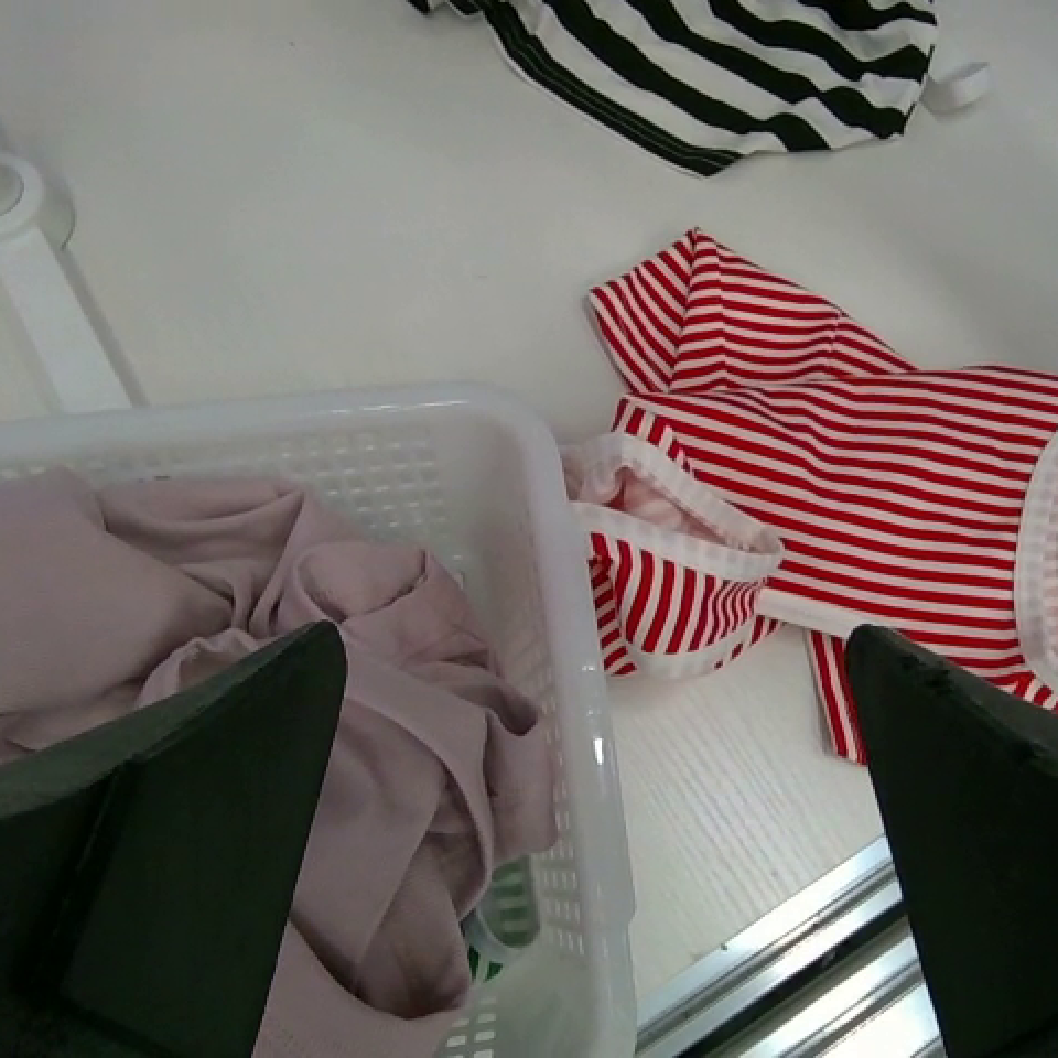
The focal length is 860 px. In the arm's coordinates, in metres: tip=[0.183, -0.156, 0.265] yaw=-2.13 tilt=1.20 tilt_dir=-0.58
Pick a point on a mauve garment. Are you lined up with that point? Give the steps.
Mauve garment: at (69, 600)
Spot straight below the gripper: (579, 742)
Offset right in the picture: about -0.167 m
Offset up in the picture: about 0.039 m
Picture right, in the arm's axes = (cos(yaw), sin(yaw)) = (cos(-2.13), sin(-2.13)) = (-0.531, -0.848)
Picture up, in the arm's axes = (-sin(yaw), cos(yaw)) = (0.848, -0.531)
Move = offset right * picture right + offset up * picture up = -0.167 * (-0.531, -0.848) + 0.039 * (0.848, -0.531) = (0.122, 0.121) m
Target = tip + move = (0.183, -0.156) + (0.122, 0.121) = (0.305, -0.035) m
Distance to move = sqrt(0.122^2 + 0.121^2) = 0.172 m
Lined up (within 0.02 m)? 0.172 >= 0.02, so no
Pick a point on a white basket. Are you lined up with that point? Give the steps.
White basket: at (446, 468)
Spot straight below the gripper: (579, 742)
Offset right in the picture: about -0.059 m
Offset up in the picture: about 0.117 m
Picture right, in the arm's axes = (cos(yaw), sin(yaw)) = (cos(-2.13), sin(-2.13)) = (-0.531, -0.848)
Picture up, in the arm's axes = (-sin(yaw), cos(yaw)) = (0.848, -0.531)
Move = offset right * picture right + offset up * picture up = -0.059 * (-0.531, -0.848) + 0.117 * (0.848, -0.531) = (0.131, -0.012) m
Target = tip + move = (0.183, -0.156) + (0.131, -0.012) = (0.314, -0.168) m
Distance to move = sqrt(0.131^2 + (-0.012)^2) = 0.132 m
Lined up (within 0.02 m)? 0.132 >= 0.02, so no
